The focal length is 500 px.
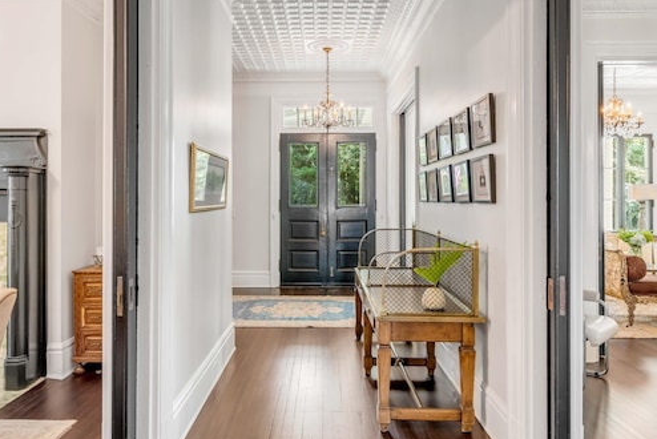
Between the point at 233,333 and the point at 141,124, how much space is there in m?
2.47

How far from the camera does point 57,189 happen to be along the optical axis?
3689mm

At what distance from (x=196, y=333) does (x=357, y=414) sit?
1.10 m

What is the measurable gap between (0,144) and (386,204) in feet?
16.2

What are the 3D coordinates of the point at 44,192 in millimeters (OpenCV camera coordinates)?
(-2121, -204, 3651)

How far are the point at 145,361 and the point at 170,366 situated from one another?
20 centimetres

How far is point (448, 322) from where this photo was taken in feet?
9.55

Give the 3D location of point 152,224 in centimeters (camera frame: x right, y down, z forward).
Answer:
(-85, 2, 238)

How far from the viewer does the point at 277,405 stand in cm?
326

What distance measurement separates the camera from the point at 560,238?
2322 millimetres

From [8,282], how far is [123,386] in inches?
72.6

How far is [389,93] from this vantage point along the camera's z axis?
7076 mm

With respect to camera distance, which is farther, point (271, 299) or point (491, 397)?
point (271, 299)

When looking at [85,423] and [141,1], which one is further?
[85,423]

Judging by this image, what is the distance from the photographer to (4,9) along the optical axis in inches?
142

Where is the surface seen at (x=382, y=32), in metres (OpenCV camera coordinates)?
(0.58, -2.01, 5.33)

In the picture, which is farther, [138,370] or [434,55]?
[434,55]

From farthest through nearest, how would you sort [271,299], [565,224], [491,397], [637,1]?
[271,299] → [637,1] → [491,397] → [565,224]

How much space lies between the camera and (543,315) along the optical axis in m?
2.38

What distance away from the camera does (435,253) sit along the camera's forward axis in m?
3.24

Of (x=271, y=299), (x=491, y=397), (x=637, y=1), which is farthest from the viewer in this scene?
(x=271, y=299)

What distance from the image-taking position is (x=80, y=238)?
3990 mm

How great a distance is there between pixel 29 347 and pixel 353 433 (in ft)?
7.90
